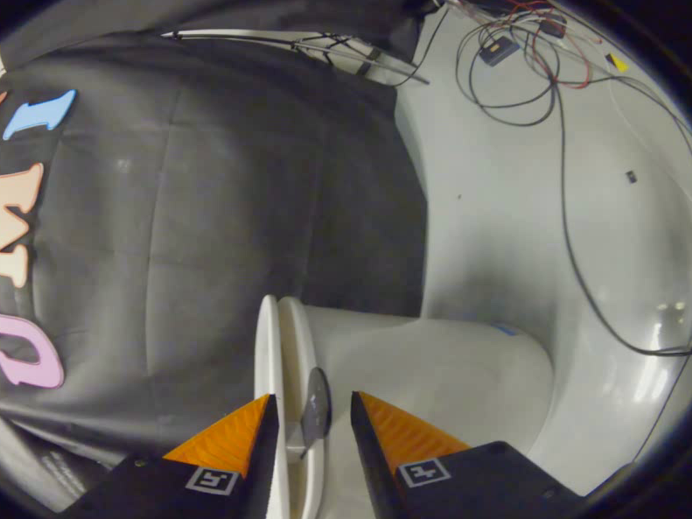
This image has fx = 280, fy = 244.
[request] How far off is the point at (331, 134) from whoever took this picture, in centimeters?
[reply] I'd estimate 52.4 centimeters.
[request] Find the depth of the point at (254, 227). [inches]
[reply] The depth is 19.5 inches.
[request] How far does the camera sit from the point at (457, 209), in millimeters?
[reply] 469 millimeters from the camera.
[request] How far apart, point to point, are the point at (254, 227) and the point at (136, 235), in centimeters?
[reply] My estimate is 24.5 centimeters.
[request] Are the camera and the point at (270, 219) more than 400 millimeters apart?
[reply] yep
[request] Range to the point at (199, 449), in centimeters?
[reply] It's 7.3 centimeters away.
